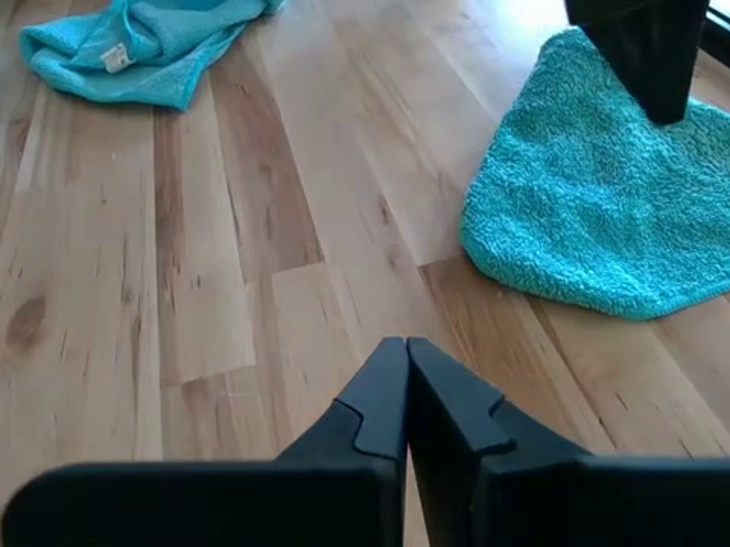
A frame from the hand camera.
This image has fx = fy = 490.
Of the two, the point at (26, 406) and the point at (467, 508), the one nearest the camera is the point at (467, 508).
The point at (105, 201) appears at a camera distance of 11.7 inches.
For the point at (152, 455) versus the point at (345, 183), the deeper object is the point at (345, 183).
